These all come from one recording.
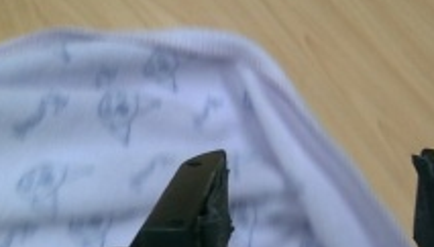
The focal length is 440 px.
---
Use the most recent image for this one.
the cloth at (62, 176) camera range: 23.1 cm.
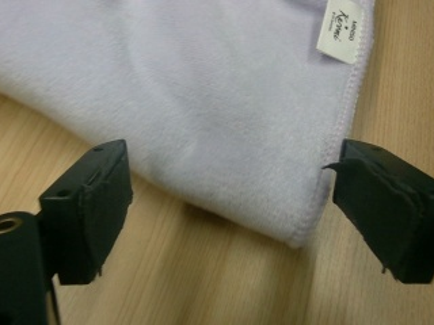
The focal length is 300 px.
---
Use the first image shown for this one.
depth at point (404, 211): 23.6 cm.
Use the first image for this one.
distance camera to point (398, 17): 31.8 cm.
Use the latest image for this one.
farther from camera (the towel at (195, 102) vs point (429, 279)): The towel at (195, 102).
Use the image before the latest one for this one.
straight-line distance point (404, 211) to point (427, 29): 15.2 cm.
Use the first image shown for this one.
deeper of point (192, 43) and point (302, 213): Point (192, 43).
